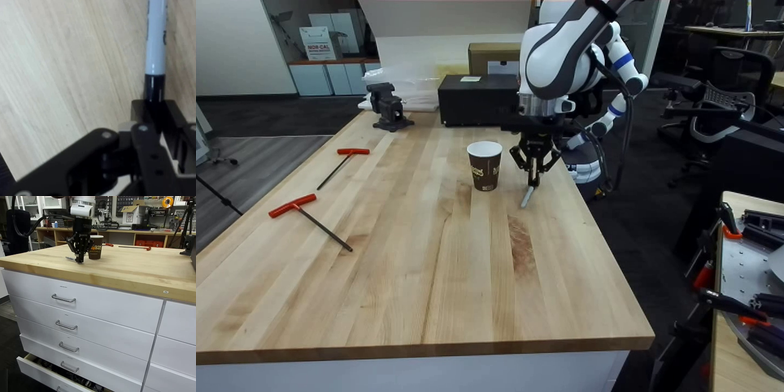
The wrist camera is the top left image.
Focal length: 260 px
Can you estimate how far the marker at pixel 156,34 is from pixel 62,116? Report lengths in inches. 3.4 inches
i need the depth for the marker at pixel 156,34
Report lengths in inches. 6.0 inches
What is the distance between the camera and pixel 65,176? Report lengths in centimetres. 9.3 centimetres
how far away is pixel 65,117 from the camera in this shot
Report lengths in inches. 7.3 inches
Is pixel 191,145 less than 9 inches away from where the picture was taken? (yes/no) Yes
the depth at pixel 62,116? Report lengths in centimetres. 18.6 centimetres
